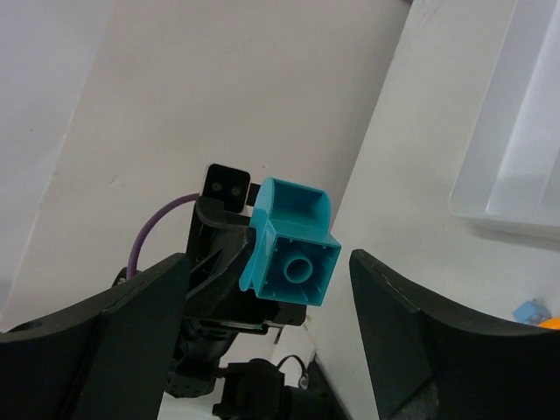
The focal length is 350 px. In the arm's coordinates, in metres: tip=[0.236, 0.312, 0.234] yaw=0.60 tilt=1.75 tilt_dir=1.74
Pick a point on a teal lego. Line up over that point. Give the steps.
Teal lego: pixel (293, 249)
Spot straight below the gripper: (270, 257)
Gap right in the image ≈ 0.002 m
Gap up in the image ≈ 0.011 m
Image right, in the arm's axes = (cos(yaw), sin(yaw)) = (cos(0.60), sin(0.60)) = (0.825, 0.565)
Image up, in the arm's axes = (-sin(yaw), cos(yaw)) = (-0.565, 0.825)
Move = gap right × image right + gap up × image up = 0.002 × (0.825, 0.565) + 0.011 × (-0.565, 0.825) = (-0.005, 0.010) m
Goal = tip + move = (0.236, 0.312) + (-0.005, 0.010) = (0.231, 0.322) m
Length of the move = √((-0.005)² + 0.010²) = 0.011 m
Lined up before moving (within 0.02 m)? 0.011 < 0.02, so yes
